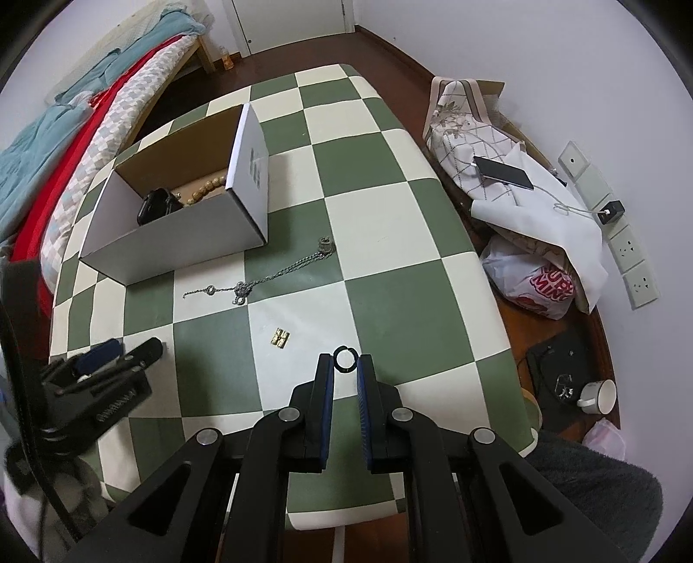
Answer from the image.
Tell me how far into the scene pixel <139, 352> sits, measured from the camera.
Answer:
15.7 centimetres from the camera.
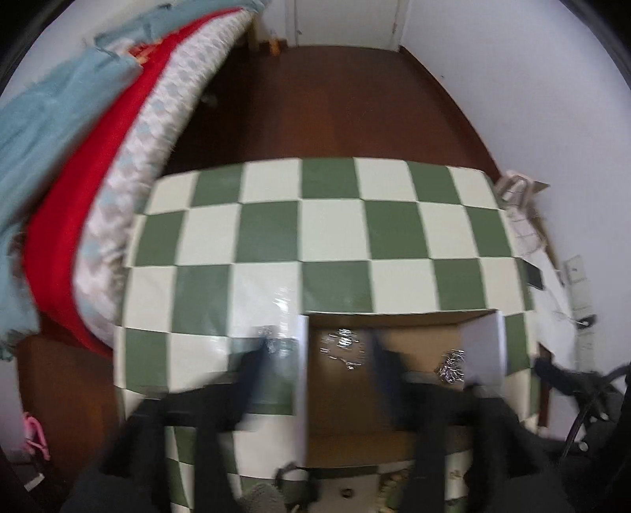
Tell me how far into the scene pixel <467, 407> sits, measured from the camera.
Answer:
6.5 centimetres from the camera.
